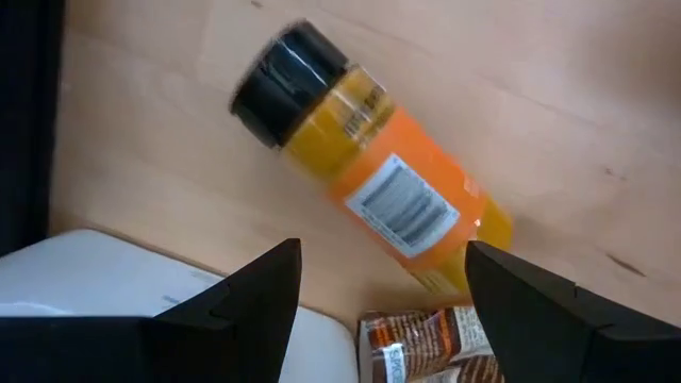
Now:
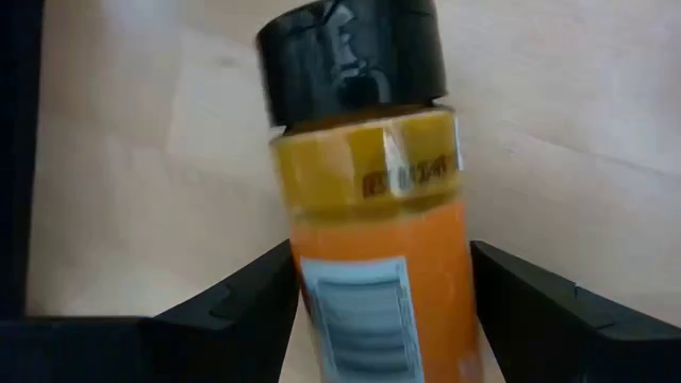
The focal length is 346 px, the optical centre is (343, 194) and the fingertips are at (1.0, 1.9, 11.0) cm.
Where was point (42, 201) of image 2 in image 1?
[66, 117]
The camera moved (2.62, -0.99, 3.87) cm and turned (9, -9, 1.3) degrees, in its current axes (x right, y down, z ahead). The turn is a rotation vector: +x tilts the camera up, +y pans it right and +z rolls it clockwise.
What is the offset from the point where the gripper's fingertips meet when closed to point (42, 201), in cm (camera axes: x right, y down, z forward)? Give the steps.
Same point in image 1: (66, 117)
Lens distortion: small
With the camera's turn undone = (66, 117) rotated by (-9, 9, -1.3) degrees = (149, 182)
Shift in x = 149 - 42 = 107 px
Pixels from centre = 149 - 343 = -194 px
Depth = (focal length * move right - pixels from centre * move ahead) / shift = (346 * 2.62 - (-194) * 3.87) / 107 = (906.52 - (-750.78)) / 107 = 1657.3 / 107 = 15.5 cm
Right of the camera ≈ -13.7 cm
Down from the camera ≈ 0.3 cm
From the fingertips = (right, down, depth) - fingertips = (-13.7, 0.3, 15.5) - (1.0, 1.9, 11.0) = (-14.7, -1.6, 4.5) cm
Between the fingers? no
